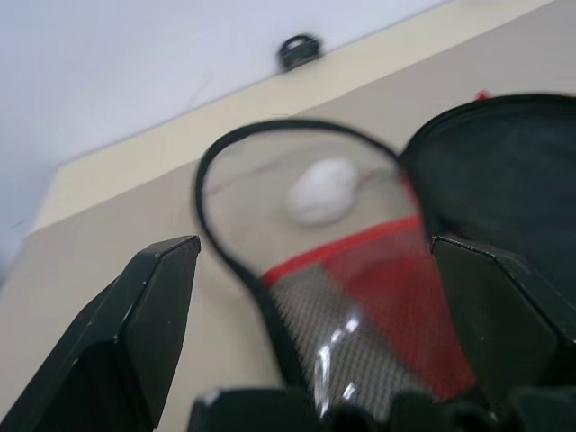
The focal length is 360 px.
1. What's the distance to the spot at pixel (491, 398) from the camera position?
About 7.4 centimeters
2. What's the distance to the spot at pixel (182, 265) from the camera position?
About 8.7 centimeters
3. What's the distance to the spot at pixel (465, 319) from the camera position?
About 8.5 centimeters
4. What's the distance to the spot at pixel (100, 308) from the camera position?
About 6.2 centimeters
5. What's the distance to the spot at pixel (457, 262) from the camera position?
About 9.0 centimeters
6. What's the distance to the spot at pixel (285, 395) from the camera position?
About 4.8 centimeters
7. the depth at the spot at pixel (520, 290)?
About 6.7 centimeters
